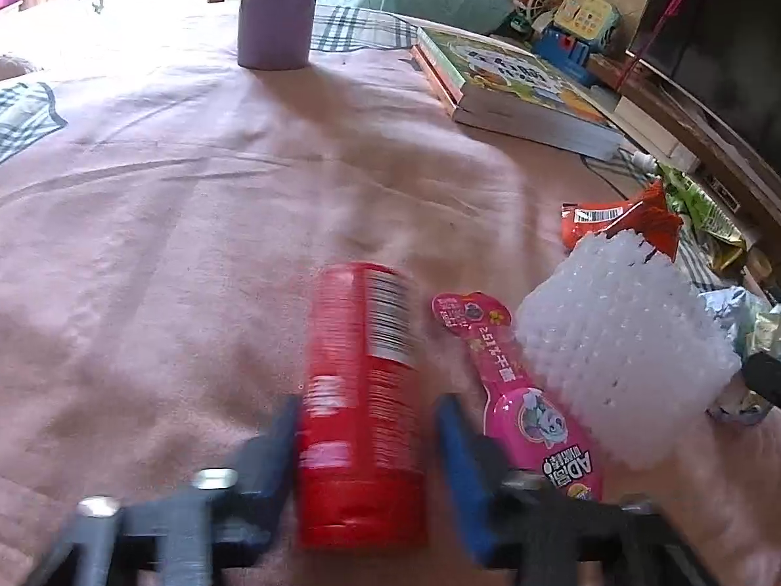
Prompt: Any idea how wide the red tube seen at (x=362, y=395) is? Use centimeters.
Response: approx. 3 centimeters

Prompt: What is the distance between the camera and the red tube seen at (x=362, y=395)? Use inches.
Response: approx. 4 inches

